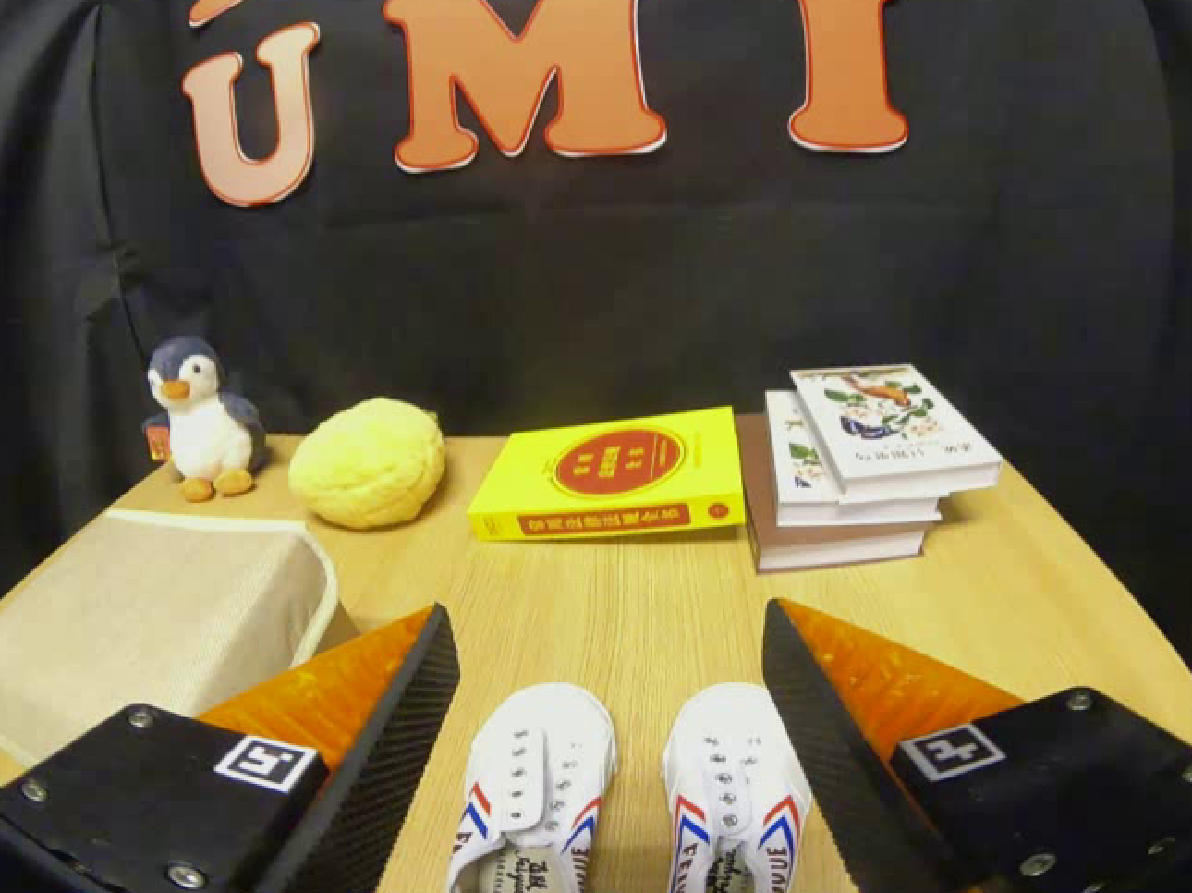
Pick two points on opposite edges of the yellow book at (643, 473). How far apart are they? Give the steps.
Physical size ≈ 26.2 cm
Edge pixels: (480, 489), (739, 465)
Size in the image = √((739 - 480)² + (489 - 465)²) = 260 px
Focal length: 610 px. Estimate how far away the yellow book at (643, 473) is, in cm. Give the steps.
Depth = focal length · physical size / size in the image = 610 · 26.2 / 260 = 61.5 cm
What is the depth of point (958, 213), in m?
0.706
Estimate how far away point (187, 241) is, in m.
0.863
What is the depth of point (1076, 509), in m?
0.727
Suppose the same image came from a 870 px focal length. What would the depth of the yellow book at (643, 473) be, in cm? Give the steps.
Depth = focal length · physical size / size in the image = 870 · 26.2 / 260 = 87.7 cm
